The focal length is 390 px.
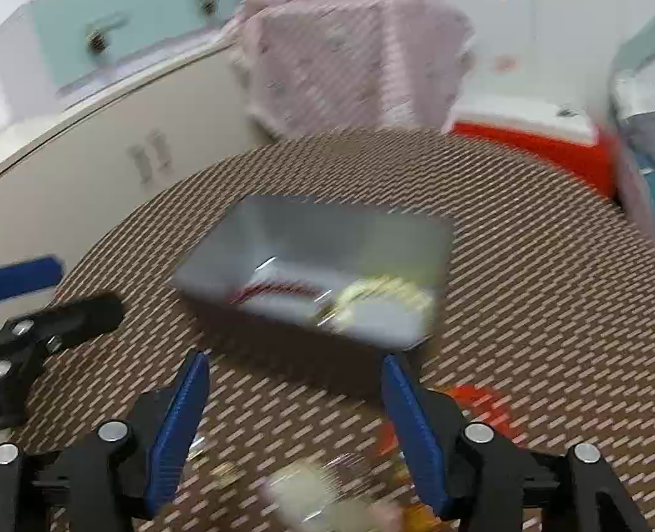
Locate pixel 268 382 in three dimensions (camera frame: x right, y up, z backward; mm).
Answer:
(-35, -70, -223)

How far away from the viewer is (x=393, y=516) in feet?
0.494

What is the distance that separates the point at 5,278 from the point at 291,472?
0.182 metres

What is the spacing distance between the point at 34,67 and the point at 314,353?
0.925 m

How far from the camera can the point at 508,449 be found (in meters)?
0.069

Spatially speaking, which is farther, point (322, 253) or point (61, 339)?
point (322, 253)

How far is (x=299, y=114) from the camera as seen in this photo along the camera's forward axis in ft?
3.605

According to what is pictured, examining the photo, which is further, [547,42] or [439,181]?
[547,42]

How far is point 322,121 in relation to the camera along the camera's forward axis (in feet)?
3.530

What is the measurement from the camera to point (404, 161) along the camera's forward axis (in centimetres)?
40.0

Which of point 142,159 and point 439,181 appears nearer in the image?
point 439,181

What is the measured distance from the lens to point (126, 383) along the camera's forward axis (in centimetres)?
22.7

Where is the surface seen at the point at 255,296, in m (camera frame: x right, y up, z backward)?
(-0.052, -0.022, -0.275)

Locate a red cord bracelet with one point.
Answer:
[479, 401]

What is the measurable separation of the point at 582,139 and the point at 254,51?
1.136m

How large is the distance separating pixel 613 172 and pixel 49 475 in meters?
1.583

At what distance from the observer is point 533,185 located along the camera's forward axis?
1.121 ft

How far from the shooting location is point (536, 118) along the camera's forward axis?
1.206 meters
